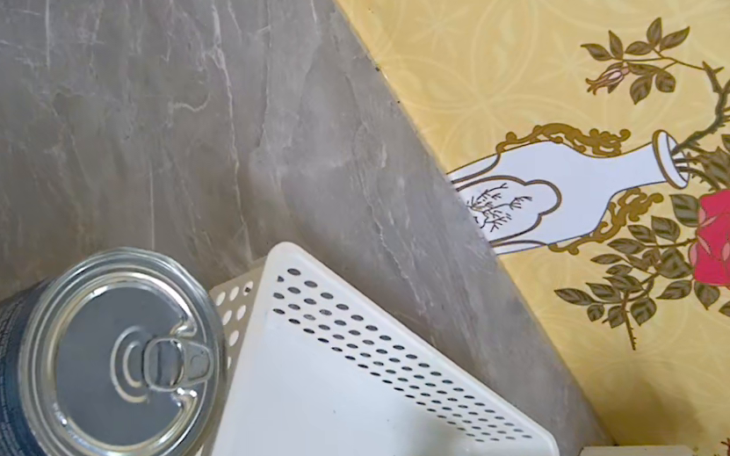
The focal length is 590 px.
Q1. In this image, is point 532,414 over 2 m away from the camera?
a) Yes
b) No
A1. b) No

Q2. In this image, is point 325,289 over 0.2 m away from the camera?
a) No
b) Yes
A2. b) Yes

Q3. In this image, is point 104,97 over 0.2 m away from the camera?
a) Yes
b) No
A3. a) Yes

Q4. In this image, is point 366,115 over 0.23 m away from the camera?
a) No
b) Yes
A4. b) Yes

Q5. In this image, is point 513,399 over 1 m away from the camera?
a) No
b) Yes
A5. a) No

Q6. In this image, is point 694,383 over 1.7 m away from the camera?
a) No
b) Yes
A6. a) No

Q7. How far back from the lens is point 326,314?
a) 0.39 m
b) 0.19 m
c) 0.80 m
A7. a) 0.39 m

